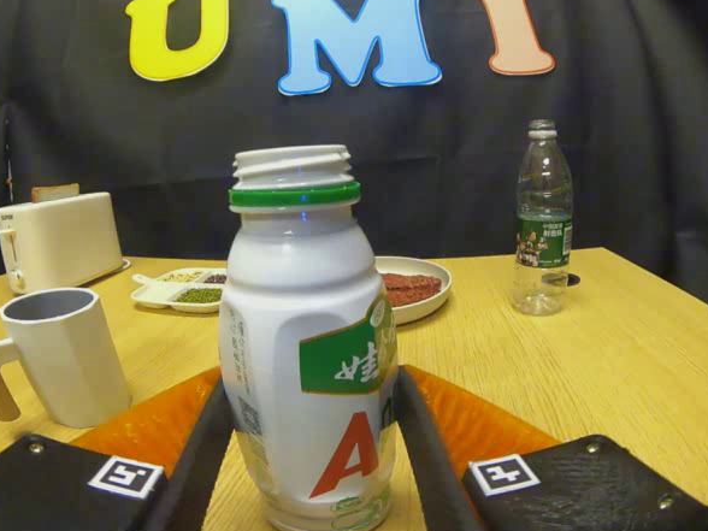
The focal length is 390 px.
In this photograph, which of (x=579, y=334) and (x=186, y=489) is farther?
(x=579, y=334)

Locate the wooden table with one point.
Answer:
[624, 371]

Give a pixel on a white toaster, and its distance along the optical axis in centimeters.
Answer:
[60, 239], 57.2 centimeters

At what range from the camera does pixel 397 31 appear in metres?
0.72

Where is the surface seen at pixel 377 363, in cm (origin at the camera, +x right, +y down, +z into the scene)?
(0.7, 3.3, 11.2)

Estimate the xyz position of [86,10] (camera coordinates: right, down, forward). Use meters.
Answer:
(-0.828, -0.886, 0.756)

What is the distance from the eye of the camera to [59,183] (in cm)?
92.8

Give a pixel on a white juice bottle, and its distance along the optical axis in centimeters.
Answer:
[310, 347], 10.2 centimeters

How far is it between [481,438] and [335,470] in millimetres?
49

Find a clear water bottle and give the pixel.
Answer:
(542, 220)

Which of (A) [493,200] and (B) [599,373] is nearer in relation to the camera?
(B) [599,373]

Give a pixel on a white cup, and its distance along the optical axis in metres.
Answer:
(69,358), 0.215 metres

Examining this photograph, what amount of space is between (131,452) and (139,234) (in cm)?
101.2

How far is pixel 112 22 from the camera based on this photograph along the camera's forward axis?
2.510 feet

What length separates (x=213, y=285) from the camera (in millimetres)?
550

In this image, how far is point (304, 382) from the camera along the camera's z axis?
0.10 metres

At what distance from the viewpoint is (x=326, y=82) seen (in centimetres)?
76.9

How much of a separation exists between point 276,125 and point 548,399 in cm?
79.5

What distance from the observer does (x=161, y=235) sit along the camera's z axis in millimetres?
930

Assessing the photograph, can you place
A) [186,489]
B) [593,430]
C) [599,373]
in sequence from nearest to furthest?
[186,489] → [593,430] → [599,373]

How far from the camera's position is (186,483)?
0.242 feet

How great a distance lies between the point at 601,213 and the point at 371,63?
0.67 m
